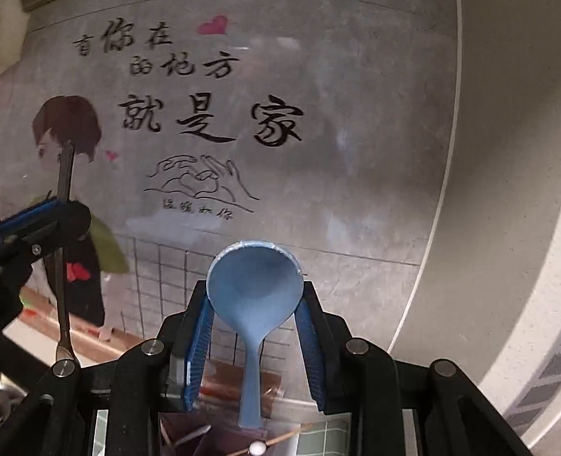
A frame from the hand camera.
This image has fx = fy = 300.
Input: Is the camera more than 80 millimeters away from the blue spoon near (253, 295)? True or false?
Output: true
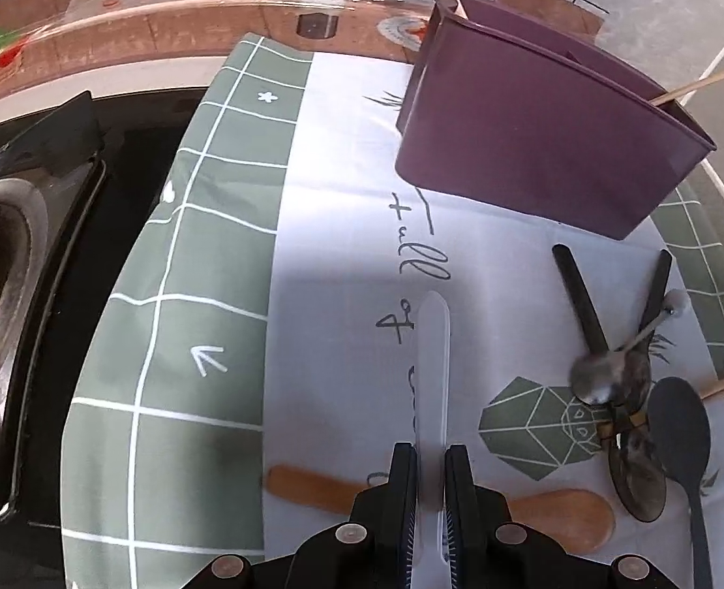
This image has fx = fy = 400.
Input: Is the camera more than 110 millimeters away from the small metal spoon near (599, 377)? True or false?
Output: true
